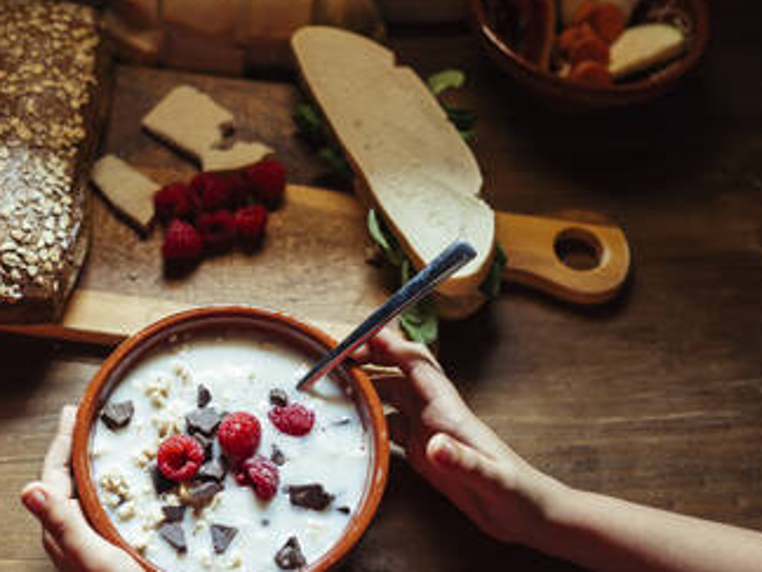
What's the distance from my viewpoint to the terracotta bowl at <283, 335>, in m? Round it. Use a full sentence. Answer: The range from the camera to the terracotta bowl at <283, 335> is 0.61 m.
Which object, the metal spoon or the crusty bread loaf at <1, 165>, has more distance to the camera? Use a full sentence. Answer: Comparing how far the metal spoon and the crusty bread loaf at <1, 165> are from the camera, the farther is the crusty bread loaf.
